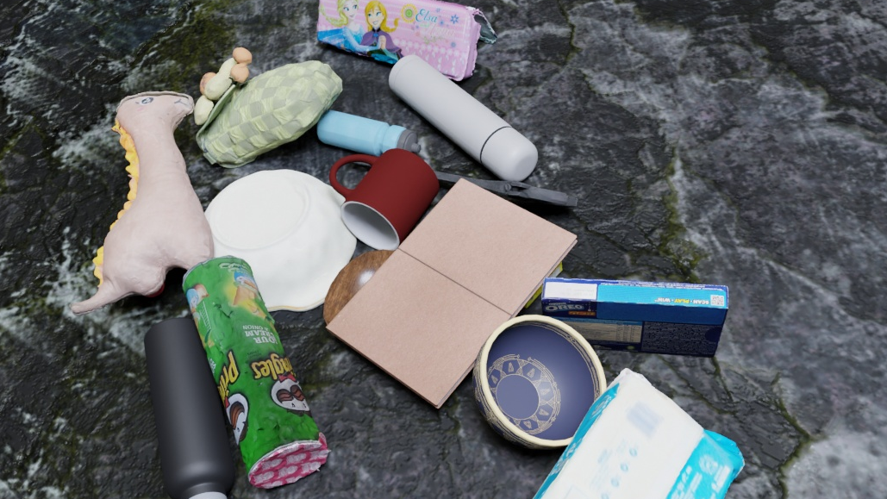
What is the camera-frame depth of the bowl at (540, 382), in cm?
67.3
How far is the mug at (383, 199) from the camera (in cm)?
83.2
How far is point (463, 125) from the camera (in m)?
0.876
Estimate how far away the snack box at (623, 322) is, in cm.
69.1
